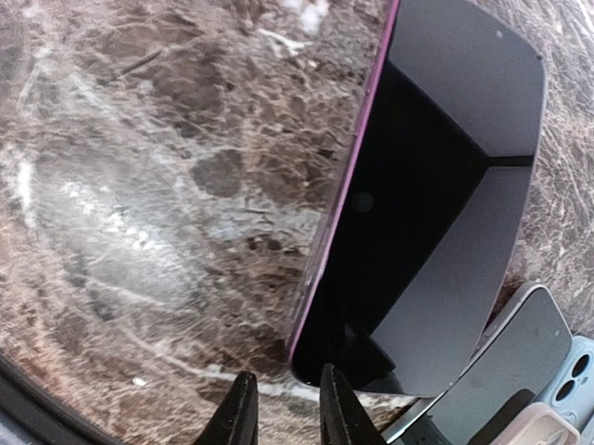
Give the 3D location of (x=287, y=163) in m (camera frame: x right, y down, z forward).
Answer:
(0.000, -0.019, 0.102)

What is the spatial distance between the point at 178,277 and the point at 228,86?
0.217 ft

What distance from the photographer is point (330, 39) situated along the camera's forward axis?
0.097 meters

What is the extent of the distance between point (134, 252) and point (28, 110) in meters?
0.072

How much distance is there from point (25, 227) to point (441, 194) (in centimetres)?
15.0

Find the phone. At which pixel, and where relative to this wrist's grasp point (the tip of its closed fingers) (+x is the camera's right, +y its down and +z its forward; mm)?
[418,213], offset (39, -55, -2)

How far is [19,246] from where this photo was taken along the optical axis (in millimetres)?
95

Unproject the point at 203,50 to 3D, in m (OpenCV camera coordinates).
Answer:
(-0.028, -0.058, 0.094)

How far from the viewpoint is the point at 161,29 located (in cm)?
9.1

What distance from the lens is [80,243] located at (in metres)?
0.098

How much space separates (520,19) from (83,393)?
0.265 metres

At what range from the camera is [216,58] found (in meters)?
0.095

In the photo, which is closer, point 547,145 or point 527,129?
point 527,129

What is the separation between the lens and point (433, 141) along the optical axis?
0.293 ft

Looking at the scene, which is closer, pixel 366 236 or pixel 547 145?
pixel 366 236

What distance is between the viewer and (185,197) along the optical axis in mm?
100

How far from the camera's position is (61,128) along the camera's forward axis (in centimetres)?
9.1
